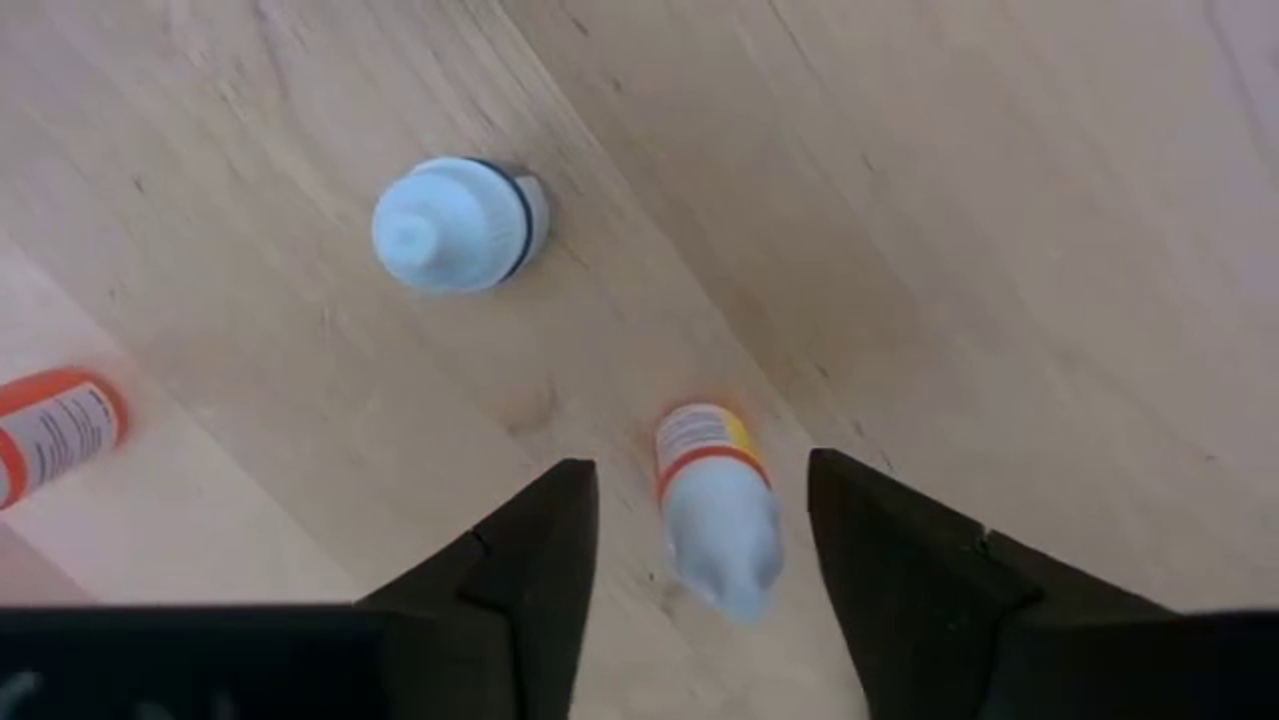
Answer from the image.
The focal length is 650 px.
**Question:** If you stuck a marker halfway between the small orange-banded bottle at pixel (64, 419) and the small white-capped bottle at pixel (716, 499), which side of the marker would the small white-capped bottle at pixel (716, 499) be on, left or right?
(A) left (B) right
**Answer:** B

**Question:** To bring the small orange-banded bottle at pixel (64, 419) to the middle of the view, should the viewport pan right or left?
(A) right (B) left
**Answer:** B

